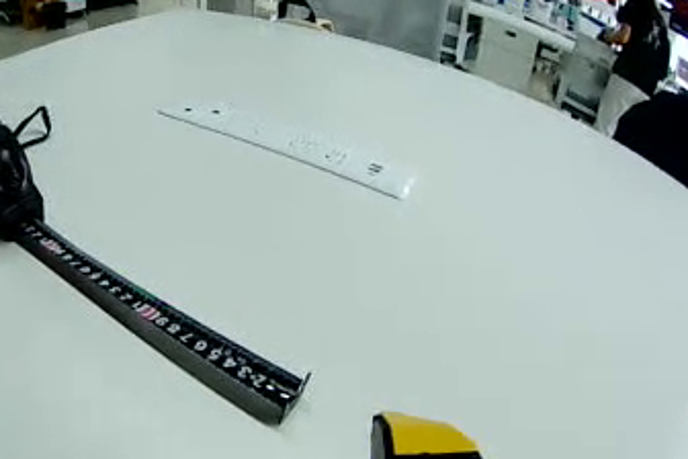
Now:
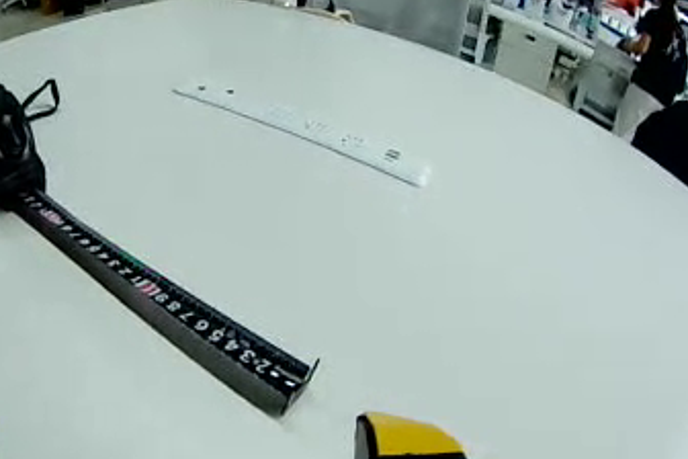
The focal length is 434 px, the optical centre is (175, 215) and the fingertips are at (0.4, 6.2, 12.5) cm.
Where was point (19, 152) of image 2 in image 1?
[18, 185]
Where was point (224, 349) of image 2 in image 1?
[222, 366]
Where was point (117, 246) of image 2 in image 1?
[116, 273]
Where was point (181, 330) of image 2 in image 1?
[181, 350]
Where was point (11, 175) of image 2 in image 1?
[11, 207]
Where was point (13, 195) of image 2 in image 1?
[13, 226]
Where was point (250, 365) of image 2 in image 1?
[247, 380]
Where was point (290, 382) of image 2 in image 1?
[285, 395]
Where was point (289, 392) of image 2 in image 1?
[285, 403]
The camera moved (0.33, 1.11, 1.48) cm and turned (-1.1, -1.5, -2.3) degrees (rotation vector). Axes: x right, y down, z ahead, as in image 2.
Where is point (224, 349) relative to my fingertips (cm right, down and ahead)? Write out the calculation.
Same point in image 1: (222, 366)
Lens distortion: too large to triangulate
Depth by eye ≈ 20.6 cm
Right of the camera ≈ 2.4 cm
Down from the camera ≈ 6.6 cm
From the fingertips = (right, down, depth) - fingertips = (2.4, 6.6, 20.6) - (0.4, 6.2, 12.5) = (2.0, 0.4, 8.1) cm
If I closed now, would that point be between the fingertips? no
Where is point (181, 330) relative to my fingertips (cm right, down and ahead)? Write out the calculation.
Same point in image 1: (181, 350)
Lens distortion: too large to triangulate
Depth by eye ≈ 21.8 cm
Right of the camera = (x - centre x) × depth / focal length = (181 - 175) × 21.8 / 434 = 0.3 cm
Down from the camera = (y - centre y) × depth / focal length = (330 - 215) × 21.8 / 434 = 5.8 cm
From the fingertips = (right, down, depth) - fingertips = (0.3, 5.8, 21.8) - (0.4, 6.2, 12.5) = (-0.1, -0.4, 9.3) cm
If I closed now, would that point be between the fingertips? no
